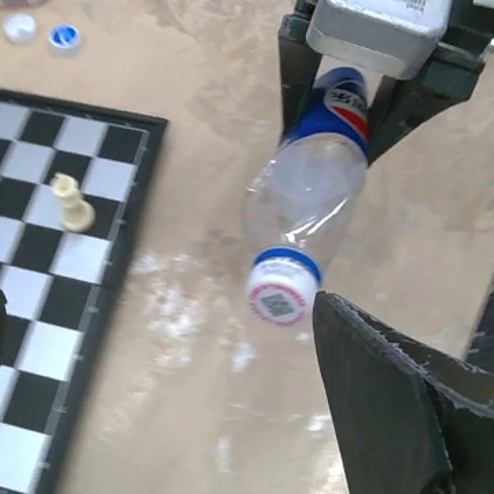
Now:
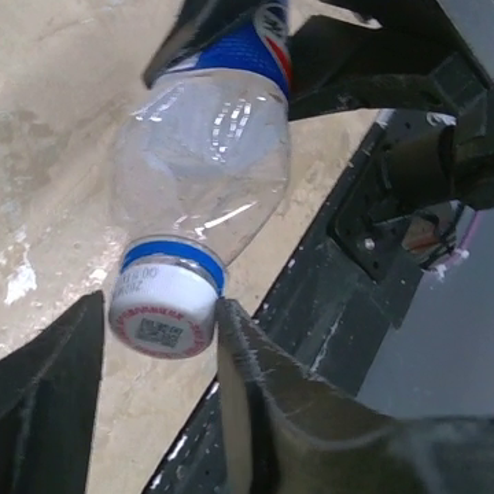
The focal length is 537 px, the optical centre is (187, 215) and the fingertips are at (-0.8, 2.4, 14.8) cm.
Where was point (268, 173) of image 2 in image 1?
[340, 191]
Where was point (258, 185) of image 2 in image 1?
[336, 201]
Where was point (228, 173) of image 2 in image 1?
[316, 201]
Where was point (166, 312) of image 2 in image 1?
[272, 286]
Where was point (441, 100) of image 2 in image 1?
[449, 96]
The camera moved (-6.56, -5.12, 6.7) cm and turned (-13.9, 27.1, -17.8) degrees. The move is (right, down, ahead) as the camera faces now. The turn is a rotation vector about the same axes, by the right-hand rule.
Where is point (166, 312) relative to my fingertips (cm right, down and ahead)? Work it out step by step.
In image 1: (272, 286)
Lens distortion: small
Corrected for the turn = (272, 286) rotated by (13.9, -27.1, 17.8) degrees = (8, 137)
Disparity in y = 137 - 312 = -175 px
Pixels from centre = 137 - 215 = -78 px
Depth = (focal length × move down - pixels from centre × move ahead) / disparity = (537 × (-5.12) - (-78) × 6.7) / (-175) = (-2749.44 - (-522.6)) / (-175) = -2226.84 / (-175) = 12.7 cm
Right of the camera = (x - centre x) × depth / focal length = (166 - 187) × 12.7 / 537 = -0.5 cm
Down from the camera = (y - centre y) × depth / focal length = (312 - 215) × 12.7 / 537 = 2.3 cm
Offset = (right, down, depth) - fingertips = (-0.5, 2.3, 12.7) - (-0.8, 2.4, 14.8) = (0.3, -0.1, -2.1) cm
Is that point where the fingertips would close? maybe
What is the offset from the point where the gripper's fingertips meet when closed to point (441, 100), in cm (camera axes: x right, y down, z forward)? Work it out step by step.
In image 1: (449, 96)
Lens distortion: small
Corrected for the turn = (449, 96) rotated by (13.9, -27.1, 17.8) degrees = (228, 19)
Disparity in x = 228 - 441 = -213 px
Pixels from centre = 228 - 187 = 41 px
Depth = (focal length × move right - pixels from centre × move ahead) / disparity = (537 × (-6.56) - 41 × 6.7) / (-213) = (-3522.72 - 274.7) / (-213) = -3797.42 / (-213) = 17.8 cm
Right of the camera = (x - centre x) × depth / focal length = (441 - 187) × 17.8 / 537 = 8.4 cm
Down from the camera = (y - centre y) × depth / focal length = (100 - 215) × 17.8 / 537 = -3.8 cm
Offset = (right, down, depth) - fingertips = (8.4, -3.8, 17.8) - (-0.8, 2.4, 14.8) = (9.2, -6.2, 3.0) cm
Is that point where the fingertips would close? no
